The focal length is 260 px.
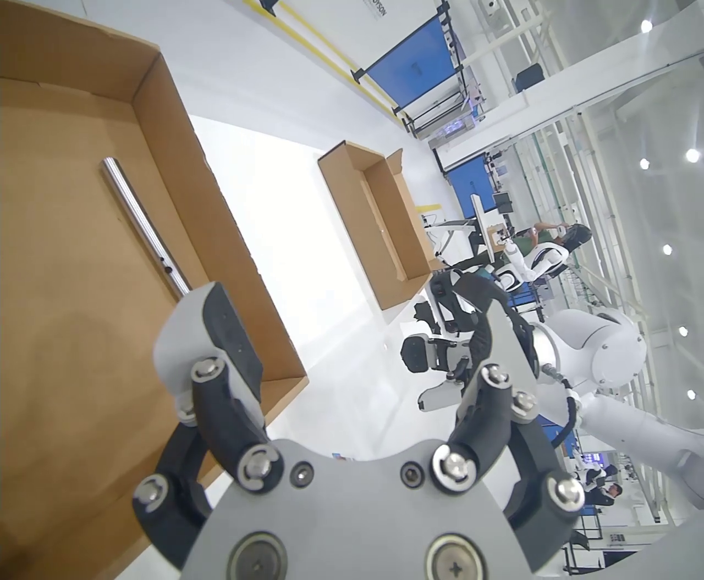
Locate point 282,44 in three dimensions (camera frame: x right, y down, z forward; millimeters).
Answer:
(-466, -1701, 1717)

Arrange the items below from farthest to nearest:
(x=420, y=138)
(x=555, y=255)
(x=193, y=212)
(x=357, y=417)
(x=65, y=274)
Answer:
(x=420, y=138), (x=555, y=255), (x=357, y=417), (x=193, y=212), (x=65, y=274)

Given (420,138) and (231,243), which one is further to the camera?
(420,138)

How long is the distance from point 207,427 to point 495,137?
508.6 centimetres

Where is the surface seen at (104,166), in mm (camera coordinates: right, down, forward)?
(-200, -101, 200)

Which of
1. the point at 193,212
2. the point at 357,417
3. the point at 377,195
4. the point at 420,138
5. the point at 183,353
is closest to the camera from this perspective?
the point at 183,353

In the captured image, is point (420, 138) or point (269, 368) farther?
point (420, 138)

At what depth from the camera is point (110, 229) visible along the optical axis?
0.673 feet

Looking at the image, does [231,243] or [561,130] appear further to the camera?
[561,130]

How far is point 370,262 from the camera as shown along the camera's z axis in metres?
0.52

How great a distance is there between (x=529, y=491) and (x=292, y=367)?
21.1cm

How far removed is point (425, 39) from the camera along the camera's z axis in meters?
2.38

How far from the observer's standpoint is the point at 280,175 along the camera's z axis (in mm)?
412

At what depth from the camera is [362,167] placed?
2.081ft

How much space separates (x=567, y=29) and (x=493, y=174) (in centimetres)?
223.0

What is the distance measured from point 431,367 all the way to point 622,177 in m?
5.75

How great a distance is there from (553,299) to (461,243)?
2899 millimetres

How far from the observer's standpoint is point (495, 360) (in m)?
0.09

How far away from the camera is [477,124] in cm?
397.6

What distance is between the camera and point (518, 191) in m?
4.59

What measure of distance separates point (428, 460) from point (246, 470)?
4.2 centimetres

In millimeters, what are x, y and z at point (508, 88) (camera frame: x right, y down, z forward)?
(2501, -3210, 3934)

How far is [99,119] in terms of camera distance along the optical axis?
209 mm
